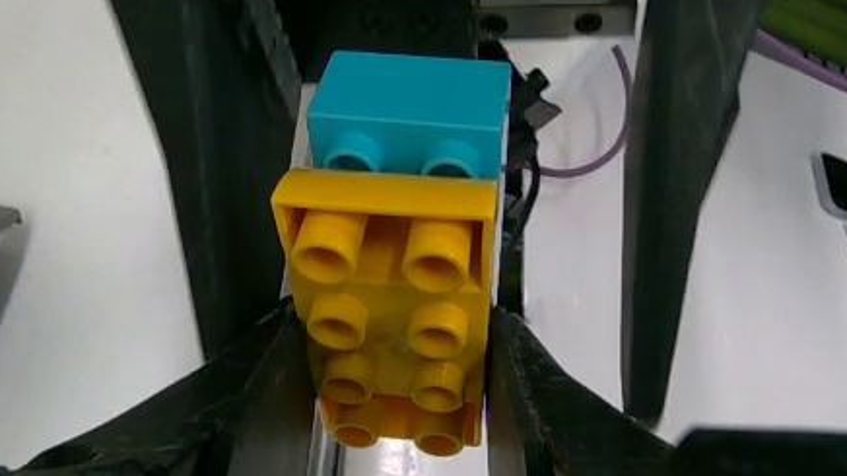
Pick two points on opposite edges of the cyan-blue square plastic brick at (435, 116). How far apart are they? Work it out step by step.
Physical span ≈ 3.1 cm
Edge pixels: (310, 107), (504, 121)
Span in the image = sqrt((504 - 310)^2 + (121 - 107)^2) = 195 px
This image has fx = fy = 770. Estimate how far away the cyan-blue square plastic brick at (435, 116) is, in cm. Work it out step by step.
Depth = focal length * physical span / span in the image = 770 * 3.1 / 195 = 12.2 cm
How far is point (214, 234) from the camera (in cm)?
12.3
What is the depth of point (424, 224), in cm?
11.1
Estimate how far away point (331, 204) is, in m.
0.108
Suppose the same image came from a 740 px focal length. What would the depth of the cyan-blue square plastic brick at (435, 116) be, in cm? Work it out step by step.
Depth = focal length * physical span / span in the image = 740 * 3.1 / 195 = 11.8 cm
